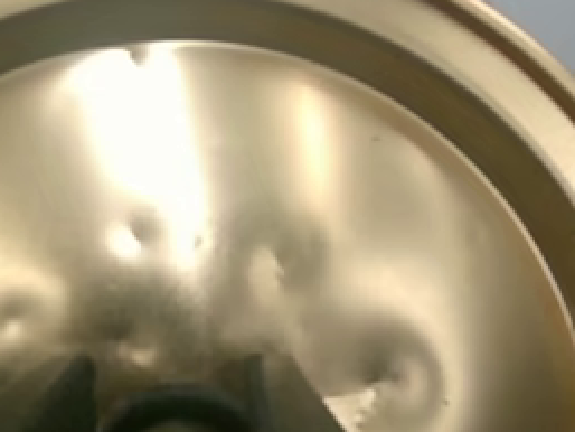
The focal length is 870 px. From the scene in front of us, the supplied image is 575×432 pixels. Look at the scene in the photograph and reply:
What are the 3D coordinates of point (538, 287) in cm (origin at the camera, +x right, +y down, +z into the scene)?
(4.2, 1.2, 14.8)

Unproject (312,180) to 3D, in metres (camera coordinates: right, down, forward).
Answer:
(0.004, -0.006, 0.148)

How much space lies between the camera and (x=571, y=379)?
147mm

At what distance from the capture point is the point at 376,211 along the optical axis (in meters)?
0.148

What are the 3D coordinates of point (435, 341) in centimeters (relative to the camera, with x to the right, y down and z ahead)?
(2.5, 2.1, 14.7)

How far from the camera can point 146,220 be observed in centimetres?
14.5

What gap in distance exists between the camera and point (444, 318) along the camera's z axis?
148 mm

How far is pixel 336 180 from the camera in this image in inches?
5.82

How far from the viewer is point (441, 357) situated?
0.483ft

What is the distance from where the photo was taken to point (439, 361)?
0.147 metres

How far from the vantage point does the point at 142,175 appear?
14.6cm

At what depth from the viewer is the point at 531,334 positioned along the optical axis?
0.148m
